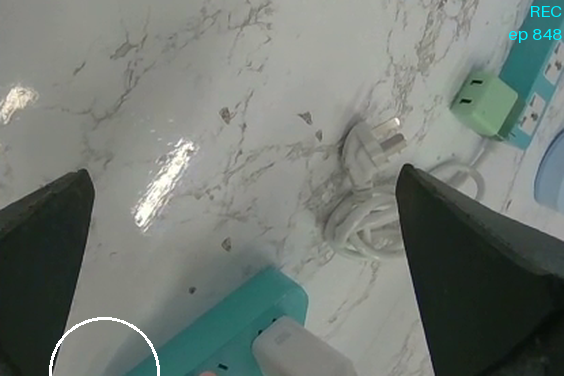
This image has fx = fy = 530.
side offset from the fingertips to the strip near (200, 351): left 2.6 centimeters
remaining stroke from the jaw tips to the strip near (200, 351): 1.0 centimeters
